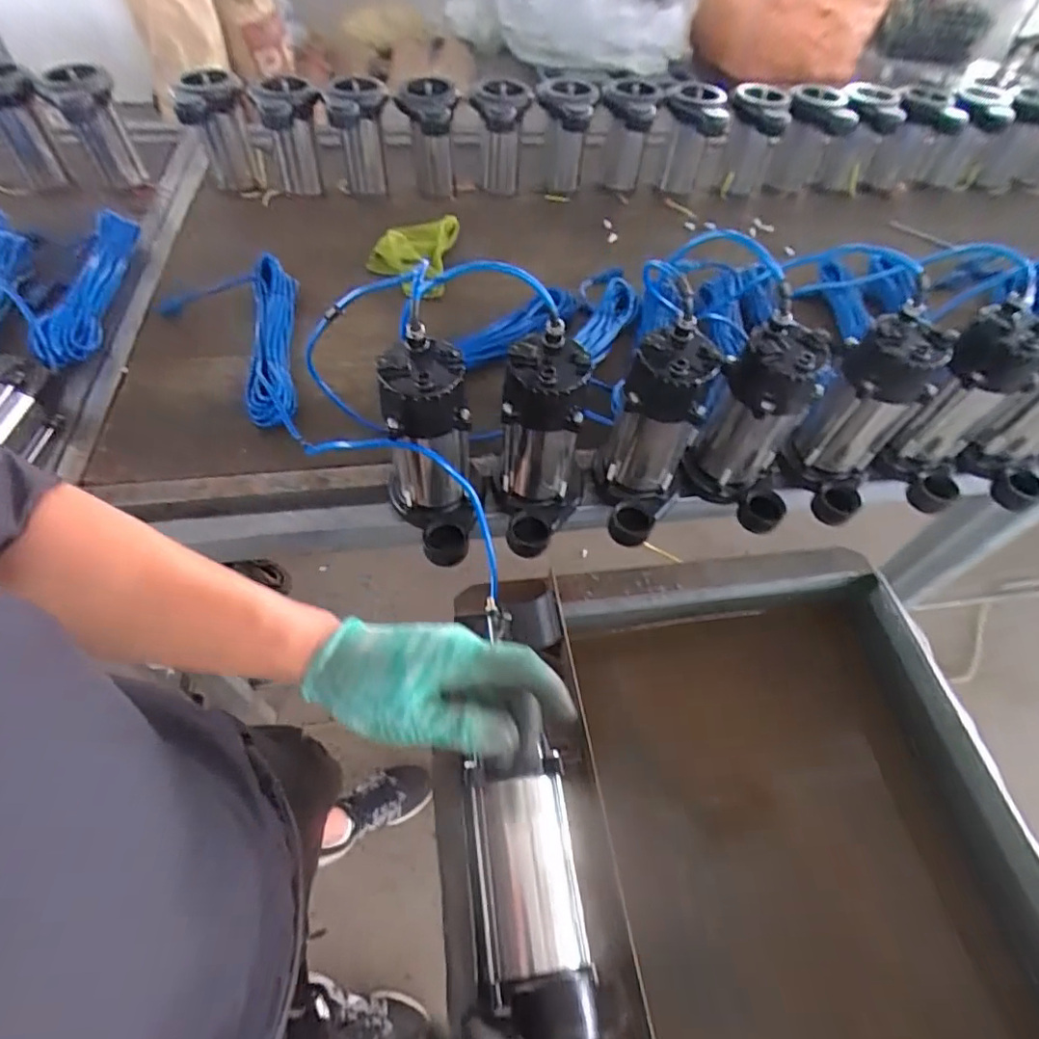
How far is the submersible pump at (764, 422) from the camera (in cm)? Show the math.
Opposite edges: (807, 326), (725, 504)
True size ≈ 24.4 cm
Apparent size = √((807 − 725)² + (504 − 326)²) = 196 px
Focal length ≈ 570 px
Depth = focal length × true size / apparent size = 570 × 24.4 / 196 = 71.0 cm
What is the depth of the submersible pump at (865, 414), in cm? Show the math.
Opposite edges: (931, 323), (813, 514)
True size ≈ 28.7 cm
Apparent size = √((931 − 813)² + (514 − 323)²) = 225 px
Depth = focal length × true size / apparent size = 570 × 28.7 / 225 = 72.7 cm
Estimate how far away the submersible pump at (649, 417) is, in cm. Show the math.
Opposite edges: (692, 315), (611, 538)
True size ≈ 28.5 cm
Apparent size = √((692 − 611)² + (538 − 315)²) = 237 px
Depth = focal length × true size / apparent size = 570 × 28.5 / 237 = 68.5 cm
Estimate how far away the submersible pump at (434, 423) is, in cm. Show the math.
Opposite edges: (417, 322), (443, 566)
True size ≈ 28.2 cm
Apparent size = √((443 − 417)² + (566 − 322)²) = 245 px
Depth = focal length × true size / apparent size = 570 × 28.2 / 245 = 65.6 cm
